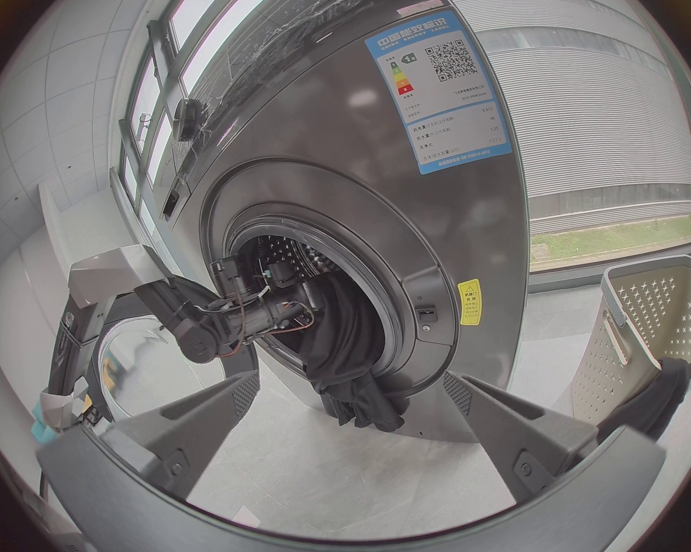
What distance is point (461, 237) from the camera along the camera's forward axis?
138 millimetres

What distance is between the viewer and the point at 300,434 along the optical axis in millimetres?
550

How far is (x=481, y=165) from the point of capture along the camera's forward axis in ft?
0.34

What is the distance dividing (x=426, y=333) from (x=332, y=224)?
0.529 ft

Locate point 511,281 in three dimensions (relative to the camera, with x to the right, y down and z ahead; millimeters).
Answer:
(140, 5, 135)

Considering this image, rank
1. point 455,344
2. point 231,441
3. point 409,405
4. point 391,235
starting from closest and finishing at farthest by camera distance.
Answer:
1. point 391,235
2. point 455,344
3. point 409,405
4. point 231,441

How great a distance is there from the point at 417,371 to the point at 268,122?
35.0cm

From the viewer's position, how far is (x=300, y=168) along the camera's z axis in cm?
16.3

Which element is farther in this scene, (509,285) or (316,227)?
(316,227)

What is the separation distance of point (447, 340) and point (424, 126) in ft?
0.69

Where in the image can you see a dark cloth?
(652, 401)

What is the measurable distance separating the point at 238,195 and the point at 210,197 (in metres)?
0.06

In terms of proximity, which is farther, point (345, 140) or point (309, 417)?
point (309, 417)

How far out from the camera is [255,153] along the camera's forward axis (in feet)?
0.55

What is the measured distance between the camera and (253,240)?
284 millimetres

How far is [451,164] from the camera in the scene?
11.3 centimetres

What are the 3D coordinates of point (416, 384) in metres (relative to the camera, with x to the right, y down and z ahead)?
(0.112, 0.171, 0.276)

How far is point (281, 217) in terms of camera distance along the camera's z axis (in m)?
0.21
